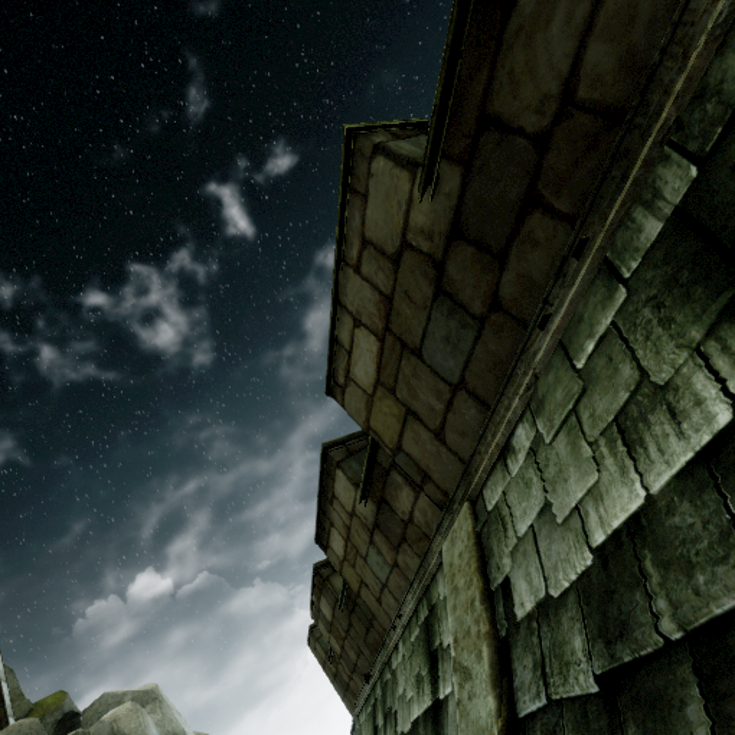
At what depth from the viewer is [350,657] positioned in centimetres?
851

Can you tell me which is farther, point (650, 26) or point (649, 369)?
point (650, 26)

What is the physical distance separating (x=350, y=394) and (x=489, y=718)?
2.85 m

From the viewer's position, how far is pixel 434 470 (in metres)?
3.97

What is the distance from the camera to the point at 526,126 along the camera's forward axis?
2.30 metres

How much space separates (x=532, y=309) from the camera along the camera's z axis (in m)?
2.64

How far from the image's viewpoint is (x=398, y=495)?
15.2 ft

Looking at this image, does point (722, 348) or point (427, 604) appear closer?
point (722, 348)

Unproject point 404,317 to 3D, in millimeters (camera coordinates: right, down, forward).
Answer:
(267, -368, 3547)

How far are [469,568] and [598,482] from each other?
60.4 inches

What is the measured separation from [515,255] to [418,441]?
1.91 meters

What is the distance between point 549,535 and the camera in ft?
7.39

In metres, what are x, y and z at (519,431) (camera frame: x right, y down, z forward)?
(0.84, 0.36, 2.64)

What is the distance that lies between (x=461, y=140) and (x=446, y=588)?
10.3ft

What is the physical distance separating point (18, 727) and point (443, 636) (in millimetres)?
19984

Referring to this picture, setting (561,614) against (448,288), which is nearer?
(561,614)

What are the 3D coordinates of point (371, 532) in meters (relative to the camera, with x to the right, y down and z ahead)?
(0.03, 2.03, 5.56)

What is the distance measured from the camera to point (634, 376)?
1.76m

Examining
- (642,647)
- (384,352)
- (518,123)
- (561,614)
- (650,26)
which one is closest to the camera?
(642,647)

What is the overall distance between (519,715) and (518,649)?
0.29m

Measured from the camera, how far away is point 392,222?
3.26 meters

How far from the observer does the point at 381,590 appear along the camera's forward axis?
5.98 m

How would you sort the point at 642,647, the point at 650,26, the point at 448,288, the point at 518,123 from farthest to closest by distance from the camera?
the point at 448,288 → the point at 518,123 → the point at 650,26 → the point at 642,647
